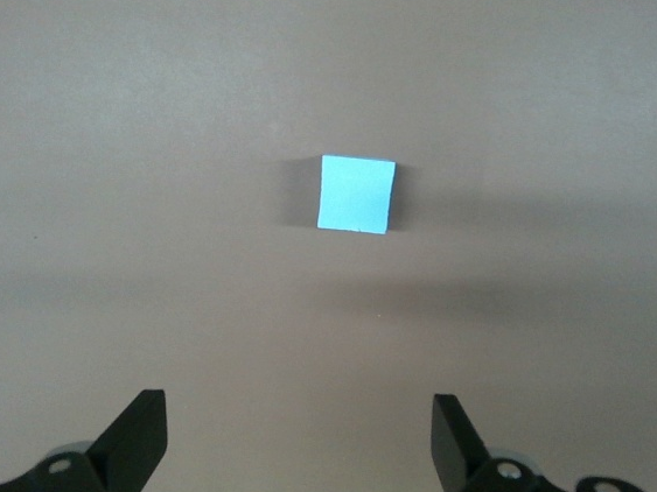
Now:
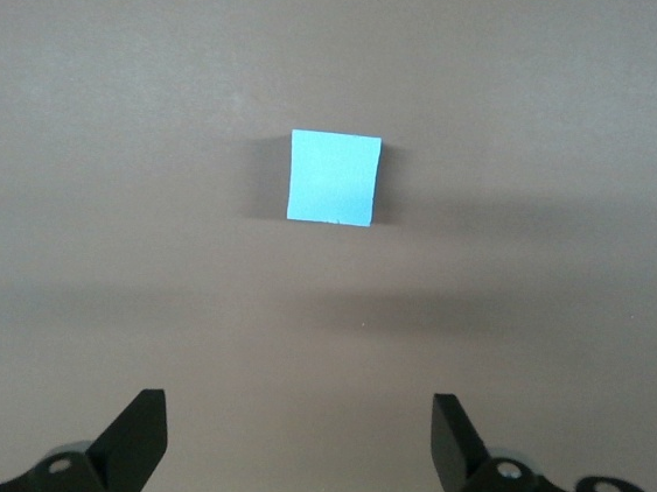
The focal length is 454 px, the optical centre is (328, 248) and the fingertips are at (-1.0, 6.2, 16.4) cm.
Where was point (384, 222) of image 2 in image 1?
[398, 229]
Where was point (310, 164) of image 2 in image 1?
[337, 183]
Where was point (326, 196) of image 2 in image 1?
[350, 209]
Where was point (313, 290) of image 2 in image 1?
[336, 286]
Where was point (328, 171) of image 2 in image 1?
[351, 189]
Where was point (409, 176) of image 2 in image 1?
[419, 190]
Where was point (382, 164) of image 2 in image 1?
[396, 182]
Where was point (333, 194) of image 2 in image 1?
[355, 207]
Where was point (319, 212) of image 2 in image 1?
[343, 222]
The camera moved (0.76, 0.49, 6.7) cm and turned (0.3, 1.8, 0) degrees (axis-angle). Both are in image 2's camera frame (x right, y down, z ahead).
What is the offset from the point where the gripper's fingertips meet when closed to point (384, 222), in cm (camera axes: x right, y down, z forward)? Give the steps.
Same point in image 1: (398, 229)
Lens distortion: small
Corrected for the turn = (398, 229) rotated by (-0.3, -1.8, 0) degrees = (383, 231)
Parallax in y = 231 − 222 = 9 px, too small to triangulate
Depth ≈ 37.2 cm
Right of the camera = (x − centre x) × depth ÷ focal length = (384 − 328) × 37.2 ÷ 454 = 4.6 cm
Down from the camera = (y − centre y) × depth ÷ focal length = (222 − 248) × 37.2 ÷ 454 = -2.1 cm
From the fingertips = (right, down, depth) − fingertips = (4.6, -2.1, 37.2) − (-1.0, 6.2, 16.4) = (5.6, -8.3, 20.8) cm
Between the fingers? no
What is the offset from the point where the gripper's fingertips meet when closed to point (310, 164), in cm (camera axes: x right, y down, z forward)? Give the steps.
Same point in image 1: (337, 183)
Lens distortion: small
Corrected for the turn = (337, 183) rotated by (-0.3, -1.8, 0) degrees = (323, 185)
Parallax in y = 185 − 164 = 21 px
Pixels from centre = 185 − 248 = -63 px
Depth = (focal length × move down − pixels from centre × move ahead) ÷ parallax = (454 × 0.49 − (-63) × 6.7) ÷ 21 = (222.46 − (-422.1)) ÷ 21 = 644.56 ÷ 21 = 30.7 cm
Right of the camera = (x − centre x) × depth ÷ focal length = (310 − 328) × 30.7 ÷ 454 = -1.2 cm
Down from the camera = (y − centre y) × depth ÷ focal length = (164 − 248) × 30.7 ÷ 454 = -5.7 cm
From the fingertips = (right, down, depth) − fingertips = (-1.2, -5.7, 30.7) − (-1.0, 6.2, 16.4) = (-0.2, -11.9, 14.3) cm
Between the fingers? no
